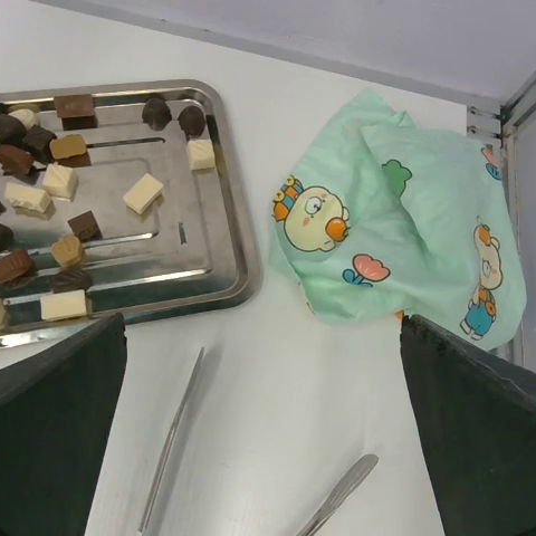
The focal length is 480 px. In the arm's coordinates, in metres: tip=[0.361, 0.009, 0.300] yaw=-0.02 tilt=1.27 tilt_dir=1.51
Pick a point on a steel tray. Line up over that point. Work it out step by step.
Steel tray: at (172, 262)
Where the gripper would land: (216, 413)
Offset right in the image ~ -0.047 m
Offset up in the image ~ 0.135 m
Image right, in the arm's axes = (cos(yaw), sin(yaw)) = (cos(-0.02), sin(-0.02)) = (1.000, -0.020)
Image up, in the arm's axes = (-sin(yaw), cos(yaw)) = (0.020, 1.000)
Move = offset right * image right + offset up * image up = -0.047 * (1.000, -0.020) + 0.135 * (0.020, 1.000) = (-0.044, 0.136) m
Goal = tip + move = (0.361, 0.009) + (-0.044, 0.136) = (0.317, 0.145) m
Length of the move = sqrt((-0.044)**2 + 0.136**2) = 0.143 m
Lined up before the move (within 0.02 m)? 0.143 >= 0.02, so no
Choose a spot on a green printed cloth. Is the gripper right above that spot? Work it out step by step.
Green printed cloth: at (395, 242)
Where the gripper would land: (216, 413)
Offset right in the image ~ 0.153 m
Offset up in the image ~ 0.146 m
Image right, in the arm's axes = (cos(yaw), sin(yaw)) = (cos(-0.02), sin(-0.02)) = (1.000, -0.020)
Image up, in the arm's axes = (-sin(yaw), cos(yaw)) = (0.020, 1.000)
Move = offset right * image right + offset up * image up = 0.153 * (1.000, -0.020) + 0.146 * (0.020, 1.000) = (0.156, 0.143) m
Goal = tip + move = (0.361, 0.009) + (0.156, 0.143) = (0.517, 0.152) m
Length of the move = sqrt(0.156**2 + 0.143**2) = 0.212 m
Lined up (within 0.02 m)? 0.212 >= 0.02, so no
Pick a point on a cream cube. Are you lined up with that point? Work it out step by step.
Cream cube: at (142, 194)
Where the gripper would land: (216, 413)
Offset right in the image ~ -0.079 m
Offset up in the image ~ 0.195 m
Image right, in the arm's axes = (cos(yaw), sin(yaw)) = (cos(-0.02), sin(-0.02)) = (1.000, -0.020)
Image up, in the arm's axes = (-sin(yaw), cos(yaw)) = (0.020, 1.000)
Move = offset right * image right + offset up * image up = -0.079 * (1.000, -0.020) + 0.195 * (0.020, 1.000) = (-0.075, 0.197) m
Goal = tip + move = (0.361, 0.009) + (-0.075, 0.197) = (0.286, 0.206) m
Length of the move = sqrt((-0.075)**2 + 0.197**2) = 0.211 m
Lined up (within 0.02 m)? 0.211 >= 0.02, so no
